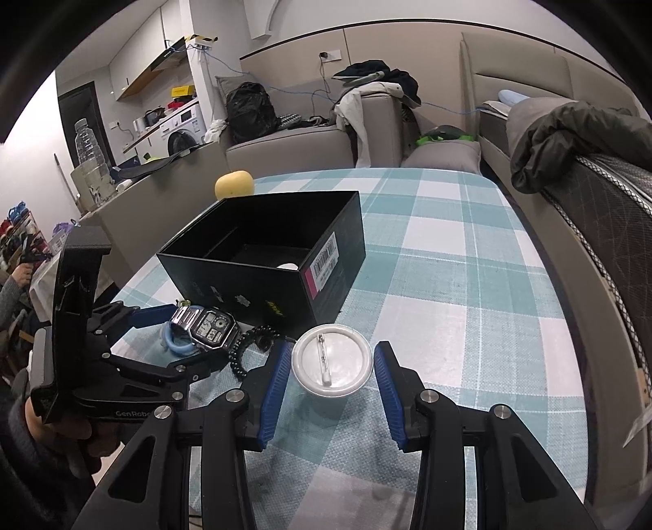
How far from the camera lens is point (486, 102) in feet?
3.463

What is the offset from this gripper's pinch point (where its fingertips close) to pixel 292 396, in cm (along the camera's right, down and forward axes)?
(-2.9, 4.2, 3.0)

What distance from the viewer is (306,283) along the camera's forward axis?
5.97 inches

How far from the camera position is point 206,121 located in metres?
1.560

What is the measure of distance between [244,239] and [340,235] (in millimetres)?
176

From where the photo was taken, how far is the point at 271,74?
1532 mm

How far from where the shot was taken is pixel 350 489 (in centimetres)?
10.7

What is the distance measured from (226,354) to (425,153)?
147.2cm

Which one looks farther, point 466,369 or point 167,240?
point 167,240

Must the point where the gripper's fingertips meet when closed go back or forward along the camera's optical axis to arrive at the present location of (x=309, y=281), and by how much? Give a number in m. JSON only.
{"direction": "forward", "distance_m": 0.026}

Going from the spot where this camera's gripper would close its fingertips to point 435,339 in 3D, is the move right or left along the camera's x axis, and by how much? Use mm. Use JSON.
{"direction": "right", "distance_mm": 75}

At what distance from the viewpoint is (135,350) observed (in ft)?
0.685

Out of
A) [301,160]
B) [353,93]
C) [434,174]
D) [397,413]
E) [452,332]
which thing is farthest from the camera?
[301,160]

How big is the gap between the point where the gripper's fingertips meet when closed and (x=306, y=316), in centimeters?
4.7

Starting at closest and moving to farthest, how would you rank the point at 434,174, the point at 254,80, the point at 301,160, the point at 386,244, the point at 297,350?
the point at 297,350, the point at 386,244, the point at 434,174, the point at 301,160, the point at 254,80

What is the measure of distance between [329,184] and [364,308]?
12.51 inches

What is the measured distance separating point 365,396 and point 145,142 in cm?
314.6

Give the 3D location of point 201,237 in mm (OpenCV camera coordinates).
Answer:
(-151, -52, 256)

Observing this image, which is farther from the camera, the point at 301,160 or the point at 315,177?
the point at 301,160

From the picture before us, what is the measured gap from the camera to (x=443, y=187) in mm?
380

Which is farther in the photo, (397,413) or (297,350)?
(297,350)

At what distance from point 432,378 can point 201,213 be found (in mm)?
578

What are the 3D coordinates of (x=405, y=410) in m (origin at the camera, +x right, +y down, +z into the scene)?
(0.023, 0.042, 0.073)

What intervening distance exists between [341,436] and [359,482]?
0.033 metres

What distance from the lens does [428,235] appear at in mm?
277

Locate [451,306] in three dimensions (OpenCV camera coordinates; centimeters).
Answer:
(9.9, 2.0, 19.5)

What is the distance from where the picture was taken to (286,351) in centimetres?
11.1
